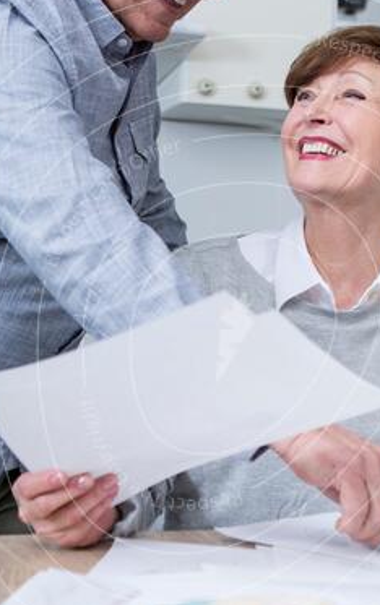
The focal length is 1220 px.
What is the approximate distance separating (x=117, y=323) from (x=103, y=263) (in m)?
0.04

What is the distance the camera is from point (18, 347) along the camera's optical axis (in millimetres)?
1106

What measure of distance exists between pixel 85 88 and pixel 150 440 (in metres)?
0.46

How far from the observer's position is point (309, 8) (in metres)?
2.38

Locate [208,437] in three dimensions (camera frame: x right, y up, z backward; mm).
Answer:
(12, -85, -761)

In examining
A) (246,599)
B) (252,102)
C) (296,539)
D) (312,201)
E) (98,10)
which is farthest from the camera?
(252,102)

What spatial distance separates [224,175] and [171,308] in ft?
5.90

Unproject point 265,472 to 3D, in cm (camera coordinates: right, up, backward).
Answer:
(7, -16, -113)

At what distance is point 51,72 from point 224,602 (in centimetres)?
46

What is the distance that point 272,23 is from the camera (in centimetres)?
236

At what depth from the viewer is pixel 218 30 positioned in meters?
2.32

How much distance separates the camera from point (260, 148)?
2.61 metres

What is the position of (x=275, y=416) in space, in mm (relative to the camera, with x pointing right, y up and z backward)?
(51, -68, -726)

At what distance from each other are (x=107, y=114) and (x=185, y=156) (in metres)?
1.37

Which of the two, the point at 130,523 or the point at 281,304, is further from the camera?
the point at 281,304

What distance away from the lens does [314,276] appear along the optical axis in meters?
1.27

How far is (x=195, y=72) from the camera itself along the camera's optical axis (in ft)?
7.54

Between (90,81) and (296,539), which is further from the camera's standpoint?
(90,81)

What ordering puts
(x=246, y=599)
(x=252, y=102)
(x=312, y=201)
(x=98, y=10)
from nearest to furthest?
(x=246, y=599) < (x=98, y=10) < (x=312, y=201) < (x=252, y=102)

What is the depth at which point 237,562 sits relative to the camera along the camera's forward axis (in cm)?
81

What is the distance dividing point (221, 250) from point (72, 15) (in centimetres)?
36

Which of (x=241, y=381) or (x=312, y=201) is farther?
(x=312, y=201)

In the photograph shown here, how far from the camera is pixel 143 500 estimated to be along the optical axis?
96 cm
